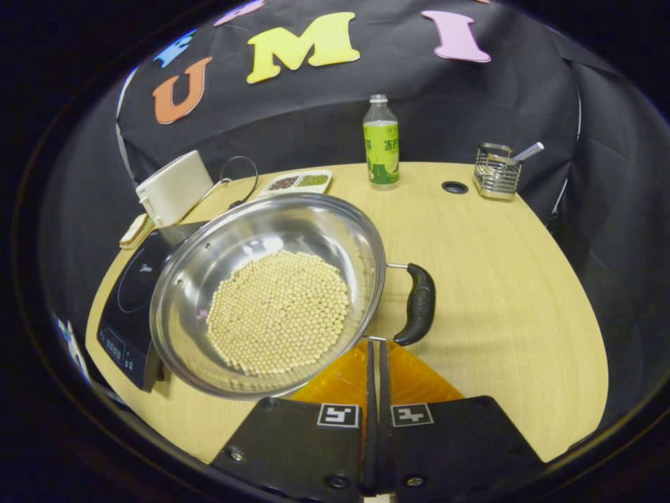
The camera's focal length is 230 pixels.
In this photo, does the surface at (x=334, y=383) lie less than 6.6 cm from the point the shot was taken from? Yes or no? No
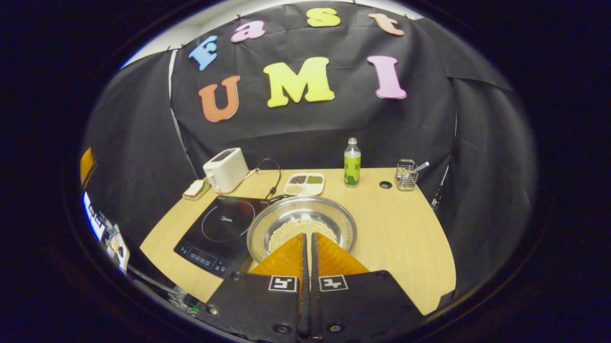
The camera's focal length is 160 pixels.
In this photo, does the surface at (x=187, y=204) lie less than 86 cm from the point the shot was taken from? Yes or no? Yes
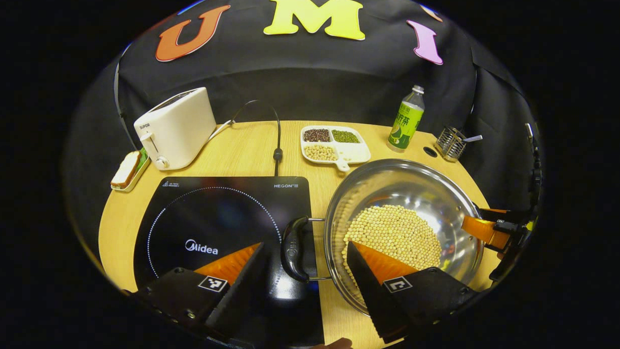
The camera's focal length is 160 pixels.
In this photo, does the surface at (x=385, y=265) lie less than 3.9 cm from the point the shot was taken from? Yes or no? No
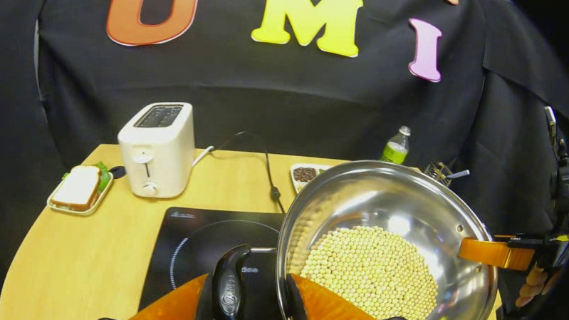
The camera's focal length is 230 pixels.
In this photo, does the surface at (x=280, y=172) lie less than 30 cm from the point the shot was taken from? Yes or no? No
